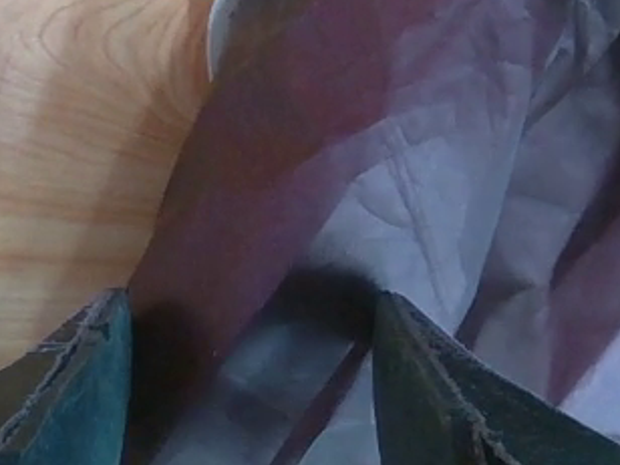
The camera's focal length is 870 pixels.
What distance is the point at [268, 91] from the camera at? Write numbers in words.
Fourteen centimetres
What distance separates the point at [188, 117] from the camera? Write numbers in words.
Nineteen centimetres
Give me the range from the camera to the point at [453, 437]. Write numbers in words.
Nine centimetres
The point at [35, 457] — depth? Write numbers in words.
Eight centimetres
